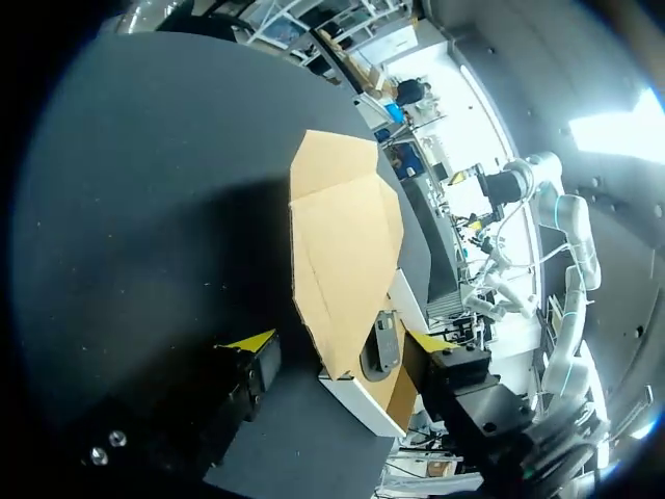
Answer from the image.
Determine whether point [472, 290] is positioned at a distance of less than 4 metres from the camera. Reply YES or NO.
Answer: YES
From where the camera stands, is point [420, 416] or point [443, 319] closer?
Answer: Point [420, 416]
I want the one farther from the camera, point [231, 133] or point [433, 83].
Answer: Point [433, 83]
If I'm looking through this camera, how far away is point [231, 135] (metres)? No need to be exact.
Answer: 0.2 metres
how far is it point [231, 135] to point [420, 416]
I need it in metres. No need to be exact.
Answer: 2.0 metres
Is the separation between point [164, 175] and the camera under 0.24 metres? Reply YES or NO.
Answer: YES
